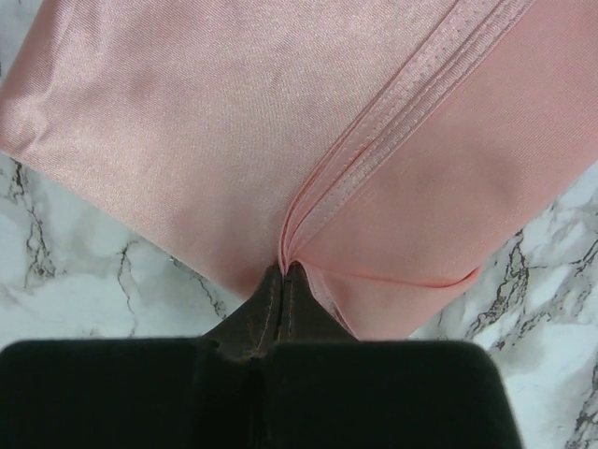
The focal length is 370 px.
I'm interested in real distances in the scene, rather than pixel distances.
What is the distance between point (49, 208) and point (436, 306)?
0.166 metres

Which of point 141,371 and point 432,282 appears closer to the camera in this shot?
point 141,371

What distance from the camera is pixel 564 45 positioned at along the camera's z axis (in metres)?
0.121

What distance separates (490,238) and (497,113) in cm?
4.7

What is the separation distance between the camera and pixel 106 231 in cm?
15.2

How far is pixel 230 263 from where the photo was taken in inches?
6.05

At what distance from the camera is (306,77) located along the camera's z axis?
0.422 feet

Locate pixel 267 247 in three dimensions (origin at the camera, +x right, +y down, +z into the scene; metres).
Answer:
(-0.014, 0.009, 0.150)

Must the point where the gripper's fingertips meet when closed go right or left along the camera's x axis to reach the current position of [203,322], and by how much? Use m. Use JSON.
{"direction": "left", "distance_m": 0.038}

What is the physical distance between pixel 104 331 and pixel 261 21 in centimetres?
14.9

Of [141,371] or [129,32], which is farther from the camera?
[129,32]

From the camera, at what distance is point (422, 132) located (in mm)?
133

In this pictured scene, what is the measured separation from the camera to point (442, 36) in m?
0.122

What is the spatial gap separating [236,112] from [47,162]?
76mm

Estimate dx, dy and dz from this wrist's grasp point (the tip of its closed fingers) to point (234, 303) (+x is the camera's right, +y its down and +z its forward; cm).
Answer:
(-2.4, 1.4, 1.2)

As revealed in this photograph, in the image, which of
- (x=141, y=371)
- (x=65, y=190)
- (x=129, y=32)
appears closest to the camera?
(x=141, y=371)

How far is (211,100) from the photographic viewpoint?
0.435ft

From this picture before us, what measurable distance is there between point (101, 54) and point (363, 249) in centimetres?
11.9

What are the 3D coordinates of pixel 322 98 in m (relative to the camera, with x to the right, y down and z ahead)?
(0.008, -0.046, 0.131)

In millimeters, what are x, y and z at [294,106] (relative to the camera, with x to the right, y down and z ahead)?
(-2, -43, 132)

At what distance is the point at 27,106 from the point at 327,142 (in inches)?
4.29

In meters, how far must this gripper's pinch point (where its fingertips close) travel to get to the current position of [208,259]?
0.034

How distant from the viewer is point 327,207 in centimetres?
14.3

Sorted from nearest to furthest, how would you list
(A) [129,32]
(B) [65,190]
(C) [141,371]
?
(C) [141,371], (A) [129,32], (B) [65,190]

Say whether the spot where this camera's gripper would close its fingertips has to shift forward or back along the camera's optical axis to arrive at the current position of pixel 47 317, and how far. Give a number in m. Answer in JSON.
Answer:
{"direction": "forward", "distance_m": 0.019}

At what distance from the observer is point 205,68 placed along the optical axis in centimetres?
12.9

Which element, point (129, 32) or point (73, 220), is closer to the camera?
point (129, 32)
